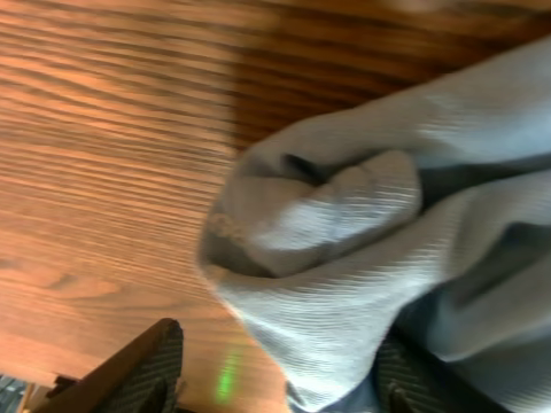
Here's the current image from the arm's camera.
Is pixel (229,313) more distant from the camera than 11 centimetres? (yes/no)
yes
Now determine: pixel (60,52) or pixel (515,328), which is farther from the camera?
pixel (60,52)
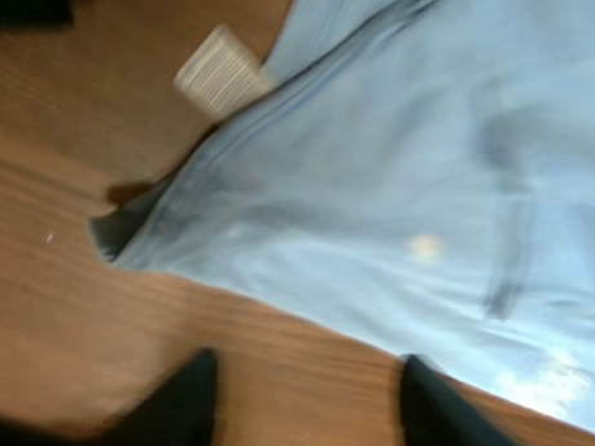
Is pixel (307,288) more distant from the camera than 30 centimetres? (yes/no)
no
Now determine: pixel (217,215) or pixel (108,101), which is farther from the camera?
pixel (217,215)
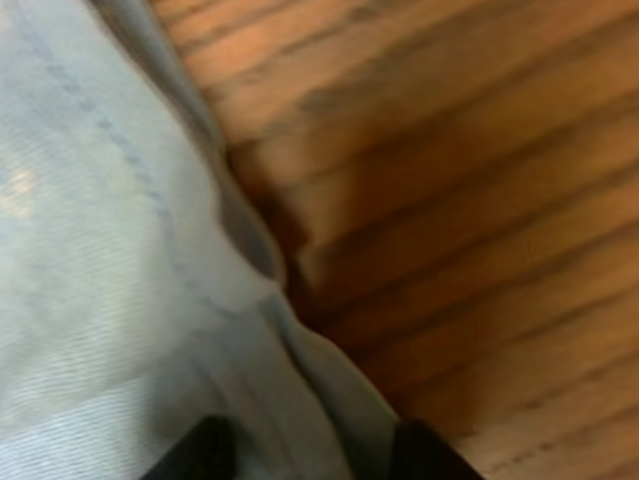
Is pixel (360,240) more distant from the camera than 4 centimetres? (yes/no)
yes
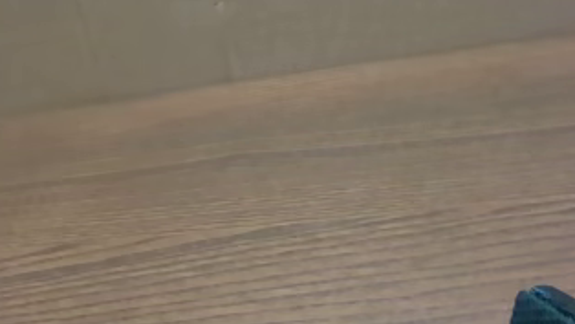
Is pixel (94,178) more distant from the camera than 25 centimetres? (yes/no)
yes
